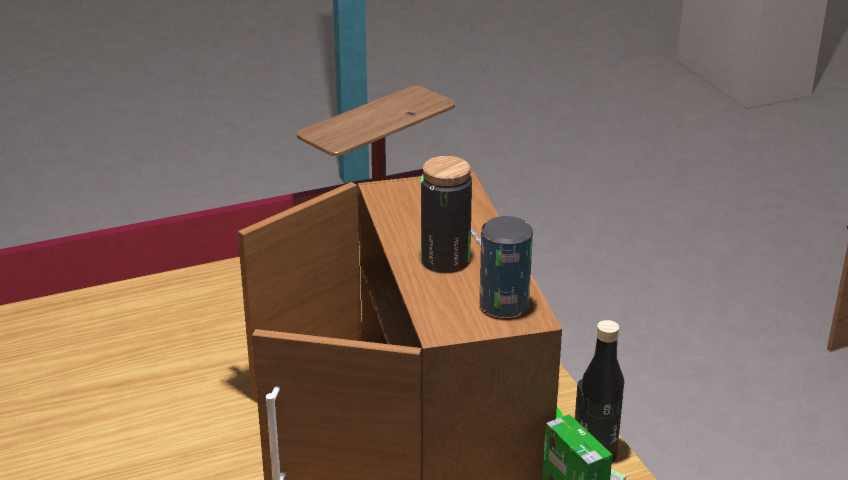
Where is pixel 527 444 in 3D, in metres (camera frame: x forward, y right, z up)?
(1.757, 0.141, -0.278)

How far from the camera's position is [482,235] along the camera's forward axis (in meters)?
1.649

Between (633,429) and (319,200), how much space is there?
4.713 feet

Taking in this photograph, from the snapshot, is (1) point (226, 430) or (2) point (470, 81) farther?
(2) point (470, 81)

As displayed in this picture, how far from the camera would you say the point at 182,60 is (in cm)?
504.8

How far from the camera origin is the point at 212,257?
2.389m

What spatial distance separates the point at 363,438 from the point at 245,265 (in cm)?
34.7

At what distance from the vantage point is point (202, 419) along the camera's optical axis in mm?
2001

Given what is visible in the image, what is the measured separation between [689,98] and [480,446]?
324.2cm

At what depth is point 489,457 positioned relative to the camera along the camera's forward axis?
175.3 cm

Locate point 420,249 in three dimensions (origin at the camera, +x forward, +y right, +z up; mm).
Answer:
(1840, -5, -14)

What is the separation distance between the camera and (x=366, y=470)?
1741 millimetres

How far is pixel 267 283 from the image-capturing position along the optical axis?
6.393 ft

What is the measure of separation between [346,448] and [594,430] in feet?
1.251

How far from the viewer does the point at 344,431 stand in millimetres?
1713

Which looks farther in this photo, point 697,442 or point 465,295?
point 697,442
